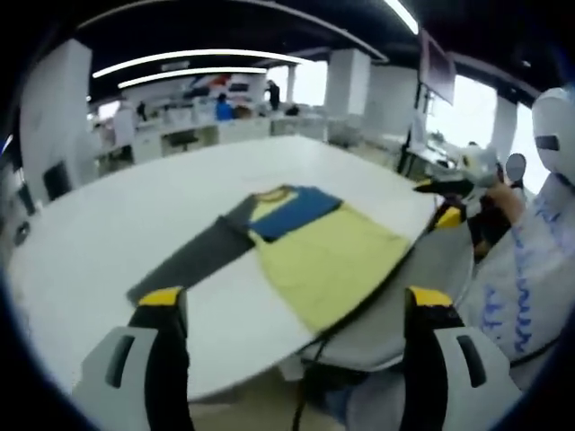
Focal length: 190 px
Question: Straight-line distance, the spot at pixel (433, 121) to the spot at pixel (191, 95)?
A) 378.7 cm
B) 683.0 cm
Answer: B)

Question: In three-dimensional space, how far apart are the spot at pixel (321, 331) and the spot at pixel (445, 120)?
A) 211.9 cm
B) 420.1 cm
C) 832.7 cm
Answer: B)

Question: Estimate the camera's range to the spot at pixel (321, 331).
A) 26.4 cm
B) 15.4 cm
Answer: A)

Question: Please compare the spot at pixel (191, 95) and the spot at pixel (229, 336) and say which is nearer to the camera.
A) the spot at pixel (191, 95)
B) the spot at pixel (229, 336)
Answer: B)

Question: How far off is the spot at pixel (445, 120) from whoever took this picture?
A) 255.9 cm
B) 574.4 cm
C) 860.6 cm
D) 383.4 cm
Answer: A)

